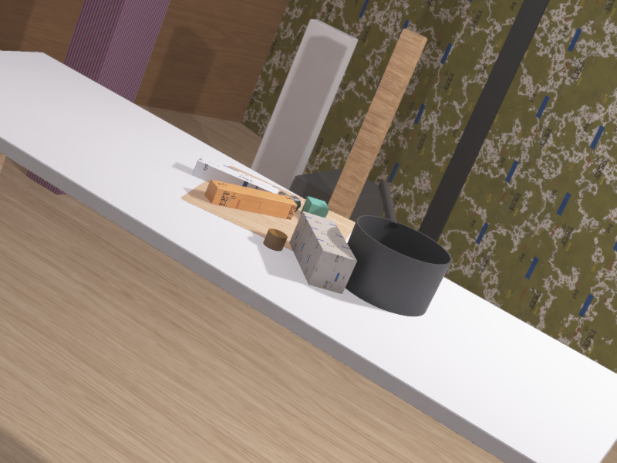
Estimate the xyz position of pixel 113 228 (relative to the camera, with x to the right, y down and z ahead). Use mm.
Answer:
(-753, -10, 4308)

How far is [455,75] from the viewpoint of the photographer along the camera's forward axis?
544.1 centimetres

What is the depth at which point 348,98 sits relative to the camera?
5.956 m

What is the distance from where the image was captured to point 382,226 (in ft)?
7.357

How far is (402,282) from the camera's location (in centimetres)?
208.0

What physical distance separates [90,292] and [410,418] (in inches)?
45.63

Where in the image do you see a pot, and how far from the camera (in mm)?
(393, 270), 2072 mm

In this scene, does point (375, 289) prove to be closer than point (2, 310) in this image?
Yes

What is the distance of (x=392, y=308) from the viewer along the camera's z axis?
2.098 m

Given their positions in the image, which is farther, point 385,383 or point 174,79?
point 174,79

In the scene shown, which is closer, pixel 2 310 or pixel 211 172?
pixel 211 172

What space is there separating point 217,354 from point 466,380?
1.822 metres

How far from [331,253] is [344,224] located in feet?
1.481

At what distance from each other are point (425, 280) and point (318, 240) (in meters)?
0.214

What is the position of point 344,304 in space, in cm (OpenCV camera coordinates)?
(6.6, 13.4, 204.5)

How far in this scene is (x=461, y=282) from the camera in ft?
17.471

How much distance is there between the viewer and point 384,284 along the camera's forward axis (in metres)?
2.082

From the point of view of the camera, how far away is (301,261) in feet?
6.992
